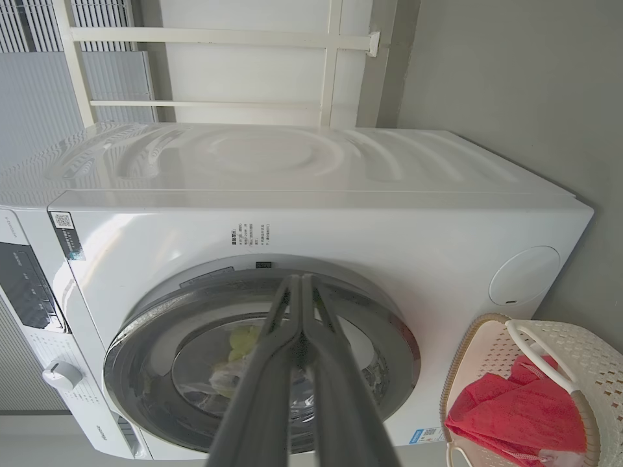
Query: Camera-wise, the point at (x=217, y=90) or the point at (x=31, y=263), which is closer?
Result: point at (x=31, y=263)
Query: Checking: how far is the point at (x=220, y=274) from my camera right now? Measure in millimetres.
Result: 348
Query: I'd like the distance from the camera to the point at (x=97, y=305). Measure in millimetres.
Result: 388
Query: Estimate the distance between the camera and the point at (x=58, y=331). Measure in millimetres.
Result: 409
Query: is the point at (x=582, y=106) nearer to camera compared to the point at (x=83, y=269)
Result: no
Query: What is the true 3D distance from the point at (x=97, y=305) to the point at (x=58, y=331)? Measure in millimetres.
Result: 87
